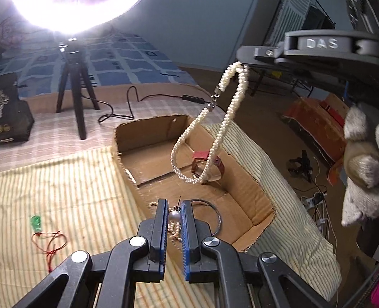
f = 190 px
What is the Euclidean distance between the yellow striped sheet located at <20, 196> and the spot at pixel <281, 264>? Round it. Looks like 34 cm.
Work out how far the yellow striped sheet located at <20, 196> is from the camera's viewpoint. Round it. Looks like 20 cm.
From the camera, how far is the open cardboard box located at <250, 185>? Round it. It's about 30 cm away.
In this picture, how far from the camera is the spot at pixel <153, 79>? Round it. It's about 64 cm away.
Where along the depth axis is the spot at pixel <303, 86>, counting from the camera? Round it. The depth is 238 cm.
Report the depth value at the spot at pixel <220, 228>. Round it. I'd estimate 28 cm.
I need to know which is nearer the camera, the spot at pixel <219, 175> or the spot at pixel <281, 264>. the spot at pixel <281, 264>
